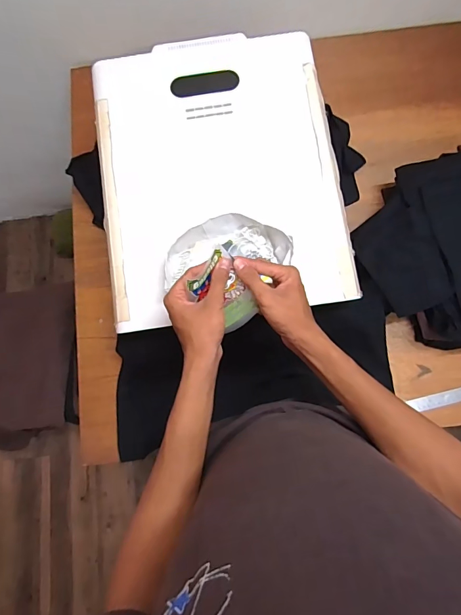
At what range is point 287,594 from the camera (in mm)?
209

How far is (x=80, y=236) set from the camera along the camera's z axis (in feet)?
2.626

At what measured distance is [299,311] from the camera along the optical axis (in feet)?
1.473

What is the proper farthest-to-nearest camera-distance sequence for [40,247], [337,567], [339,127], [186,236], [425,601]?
[40,247]
[339,127]
[186,236]
[337,567]
[425,601]

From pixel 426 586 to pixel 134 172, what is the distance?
0.646 metres

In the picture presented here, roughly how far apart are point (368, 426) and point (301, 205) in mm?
373

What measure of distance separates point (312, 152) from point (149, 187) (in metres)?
0.288

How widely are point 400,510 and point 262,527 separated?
9.9 centimetres

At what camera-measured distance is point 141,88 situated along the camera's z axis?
0.665m

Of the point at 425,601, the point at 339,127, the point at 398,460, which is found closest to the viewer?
the point at 425,601

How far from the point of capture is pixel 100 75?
67.6 centimetres

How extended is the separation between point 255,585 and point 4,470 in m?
1.578

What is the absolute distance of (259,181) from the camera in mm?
646

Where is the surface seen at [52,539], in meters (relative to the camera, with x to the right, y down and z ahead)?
(-0.680, 0.885, 1.419)

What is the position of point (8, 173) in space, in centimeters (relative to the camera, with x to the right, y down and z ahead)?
(-107.6, -65.2, 180.8)

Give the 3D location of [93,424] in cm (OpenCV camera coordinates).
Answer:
(-26.5, 22.6, 72.1)

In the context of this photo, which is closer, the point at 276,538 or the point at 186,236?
the point at 276,538

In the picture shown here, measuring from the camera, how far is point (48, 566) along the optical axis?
140.0 centimetres

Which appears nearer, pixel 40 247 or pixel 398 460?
pixel 398 460

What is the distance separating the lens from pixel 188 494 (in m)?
0.402

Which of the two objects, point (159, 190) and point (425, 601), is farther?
point (159, 190)

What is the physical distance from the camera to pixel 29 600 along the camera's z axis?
1.373 metres

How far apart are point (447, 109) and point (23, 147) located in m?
1.807
